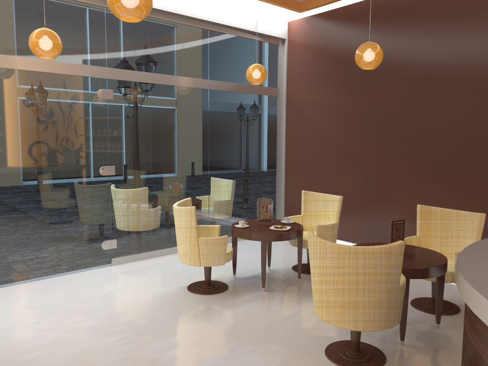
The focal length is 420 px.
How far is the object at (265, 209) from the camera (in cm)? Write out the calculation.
Endpoints: (265, 197), (264, 224)
True size ≈ 33.2 cm
Size in pixels = √((265 - 264)² + (224 - 197)²) = 27 px
Depth = focal length × true size / size in pixels = 420 × 33.2 / 27 = 516.4 cm
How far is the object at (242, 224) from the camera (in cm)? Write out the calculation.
Endpoints: (234, 225), (249, 225)
True size ≈ 17.5 cm
Size in pixels = 249 - 234 = 15 px
Depth = focal length × true size / size in pixels = 420 × 17.5 / 15 = 490.0 cm
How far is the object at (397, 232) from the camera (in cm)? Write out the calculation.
Endpoints: (391, 219), (391, 243)
True size ≈ 21.7 cm
Size in pixels = 243 - 219 = 24 px
Depth = focal length × true size / size in pixels = 420 × 21.7 / 24 = 379.8 cm
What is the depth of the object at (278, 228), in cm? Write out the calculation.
Endpoints: (269, 227), (289, 229)
True size ≈ 24.0 cm
Size in pixels = √((289 - 269)² + (229 - 227)²) = 20 px
Depth = focal length × true size / size in pixels = 420 × 24.0 / 20 = 504.0 cm
